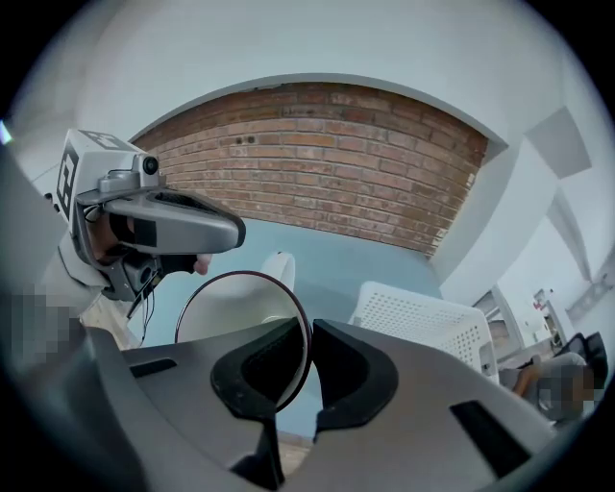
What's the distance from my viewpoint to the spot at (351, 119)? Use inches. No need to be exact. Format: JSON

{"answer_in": 17}

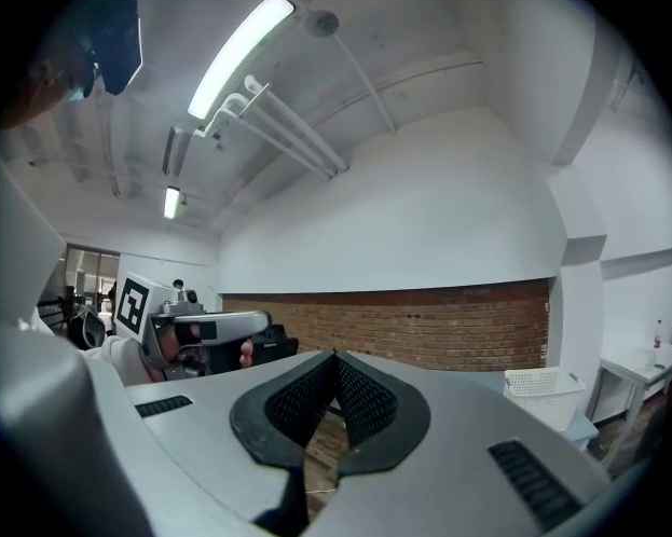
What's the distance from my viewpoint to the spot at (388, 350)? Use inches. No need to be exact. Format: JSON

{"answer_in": 52}

